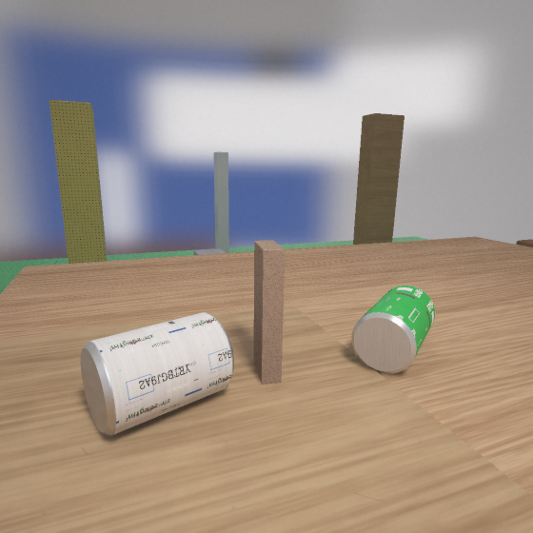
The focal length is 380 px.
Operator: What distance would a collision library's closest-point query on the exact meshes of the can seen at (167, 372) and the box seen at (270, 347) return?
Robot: 35 mm
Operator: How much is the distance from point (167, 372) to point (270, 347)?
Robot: 106 mm
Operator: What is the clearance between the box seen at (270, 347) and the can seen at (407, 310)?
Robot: 83 mm
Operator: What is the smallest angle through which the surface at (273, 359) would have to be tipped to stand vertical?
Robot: 0°
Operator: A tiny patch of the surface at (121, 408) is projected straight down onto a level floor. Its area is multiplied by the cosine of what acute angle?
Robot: 89°
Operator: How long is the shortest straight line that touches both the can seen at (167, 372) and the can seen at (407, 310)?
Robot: 137 mm
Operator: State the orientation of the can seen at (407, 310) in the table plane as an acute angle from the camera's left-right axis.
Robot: 58°
